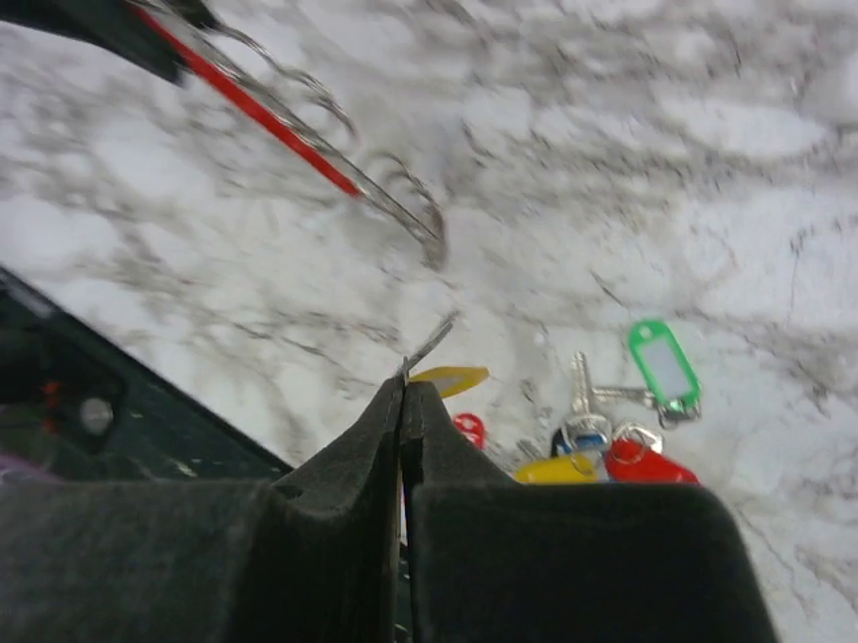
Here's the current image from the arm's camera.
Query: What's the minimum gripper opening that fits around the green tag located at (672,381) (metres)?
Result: My estimate is 0.022 m.
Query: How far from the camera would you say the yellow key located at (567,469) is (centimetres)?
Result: Somewhere near 27.8 cm.
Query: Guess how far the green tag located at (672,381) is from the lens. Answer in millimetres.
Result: Roughly 266 mm from the viewpoint.
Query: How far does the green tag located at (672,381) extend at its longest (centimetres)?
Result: I make the green tag located at (672,381) about 5.0 cm.
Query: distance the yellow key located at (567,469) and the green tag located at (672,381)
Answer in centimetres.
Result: Roughly 7.0 cm in a straight line.
